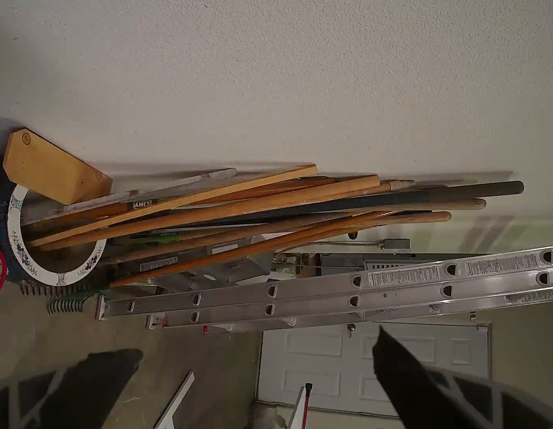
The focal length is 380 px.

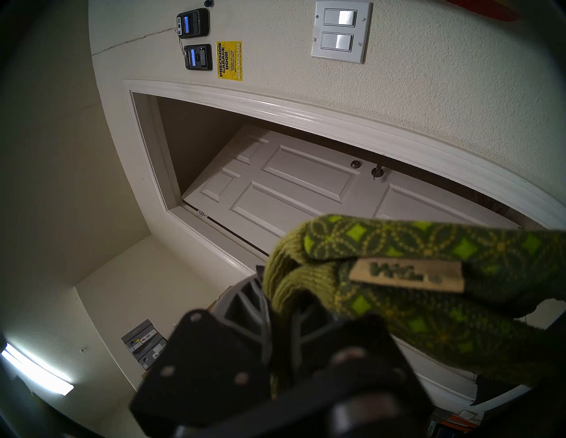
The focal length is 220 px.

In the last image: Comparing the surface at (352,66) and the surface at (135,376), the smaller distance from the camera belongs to the surface at (352,66).
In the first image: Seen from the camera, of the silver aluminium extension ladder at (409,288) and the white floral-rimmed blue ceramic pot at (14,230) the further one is the silver aluminium extension ladder.
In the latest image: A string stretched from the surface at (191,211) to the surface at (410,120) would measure 1.41 m.
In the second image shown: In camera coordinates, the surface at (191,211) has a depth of 1.47 m.
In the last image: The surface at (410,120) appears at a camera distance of 0.38 m.
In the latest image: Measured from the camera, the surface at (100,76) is 1.10 m away.
